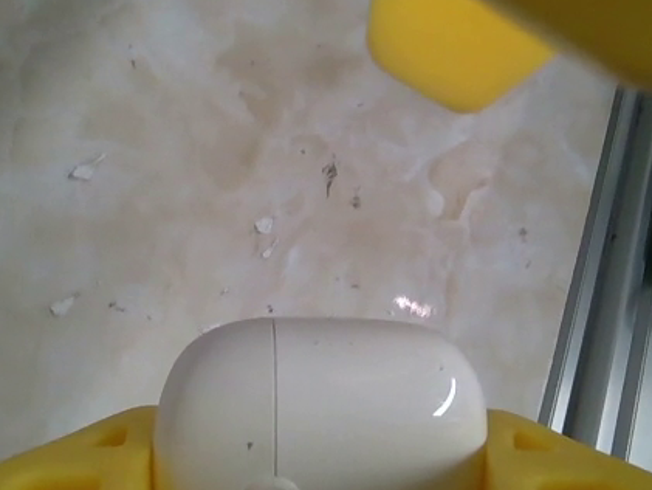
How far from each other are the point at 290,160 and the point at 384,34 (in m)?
0.197

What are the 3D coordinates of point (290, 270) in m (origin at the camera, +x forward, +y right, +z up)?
(0.247, -0.014, -0.010)

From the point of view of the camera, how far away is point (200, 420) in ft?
0.240

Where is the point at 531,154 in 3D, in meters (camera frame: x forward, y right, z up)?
(0.312, 0.105, 0.046)

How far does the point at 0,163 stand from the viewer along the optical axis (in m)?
0.218

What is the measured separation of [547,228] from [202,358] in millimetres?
257

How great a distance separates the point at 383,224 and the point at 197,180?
0.083m

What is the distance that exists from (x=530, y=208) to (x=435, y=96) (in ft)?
0.814

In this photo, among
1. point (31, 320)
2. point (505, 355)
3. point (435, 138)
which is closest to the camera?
point (31, 320)

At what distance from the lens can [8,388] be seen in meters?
0.200

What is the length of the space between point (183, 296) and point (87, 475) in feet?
0.525

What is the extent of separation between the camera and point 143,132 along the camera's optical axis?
0.241 metres

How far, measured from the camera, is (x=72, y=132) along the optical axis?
0.231 metres

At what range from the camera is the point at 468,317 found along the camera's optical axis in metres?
0.271

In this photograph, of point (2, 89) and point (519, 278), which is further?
point (519, 278)

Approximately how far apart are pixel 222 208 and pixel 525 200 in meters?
0.152

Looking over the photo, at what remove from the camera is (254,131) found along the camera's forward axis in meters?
0.259

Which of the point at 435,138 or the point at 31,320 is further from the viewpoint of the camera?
the point at 435,138

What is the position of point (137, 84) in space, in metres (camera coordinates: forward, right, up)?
(0.246, -0.078, 0.066)

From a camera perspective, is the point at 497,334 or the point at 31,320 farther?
the point at 497,334

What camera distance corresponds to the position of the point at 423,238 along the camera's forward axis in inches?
10.80

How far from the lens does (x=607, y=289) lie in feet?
1.000

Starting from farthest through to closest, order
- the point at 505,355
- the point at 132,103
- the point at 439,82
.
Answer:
the point at 505,355, the point at 132,103, the point at 439,82
